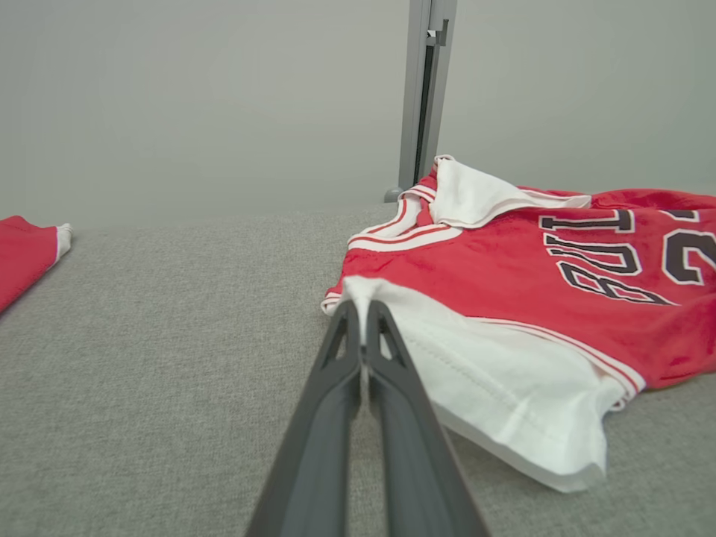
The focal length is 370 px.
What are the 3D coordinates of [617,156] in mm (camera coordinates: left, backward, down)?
(-514, -702, -223)

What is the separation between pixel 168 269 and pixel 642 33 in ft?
2.588

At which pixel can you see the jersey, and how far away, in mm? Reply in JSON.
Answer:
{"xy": [491, 269], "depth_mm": 231}

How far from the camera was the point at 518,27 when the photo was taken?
559 mm

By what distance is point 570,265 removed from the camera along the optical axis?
230 millimetres

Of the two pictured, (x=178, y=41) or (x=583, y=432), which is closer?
(x=583, y=432)

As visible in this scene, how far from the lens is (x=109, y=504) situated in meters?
0.133

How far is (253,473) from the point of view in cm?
14.2

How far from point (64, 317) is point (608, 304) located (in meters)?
0.319

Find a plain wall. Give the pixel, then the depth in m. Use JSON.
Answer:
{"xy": [118, 98], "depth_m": 0.534}

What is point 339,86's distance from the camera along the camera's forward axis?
0.572m

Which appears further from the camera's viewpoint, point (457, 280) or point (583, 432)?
point (457, 280)

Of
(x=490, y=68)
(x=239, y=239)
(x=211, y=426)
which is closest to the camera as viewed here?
(x=211, y=426)

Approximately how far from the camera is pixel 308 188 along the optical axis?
654mm

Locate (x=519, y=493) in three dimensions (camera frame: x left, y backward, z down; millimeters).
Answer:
(-62, -132, 86)

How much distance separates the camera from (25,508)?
0.132 metres

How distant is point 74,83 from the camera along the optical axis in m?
0.516

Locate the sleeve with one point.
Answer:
[506,388]

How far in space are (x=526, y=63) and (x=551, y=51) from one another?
1.74 inches

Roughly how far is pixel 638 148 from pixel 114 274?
883 millimetres
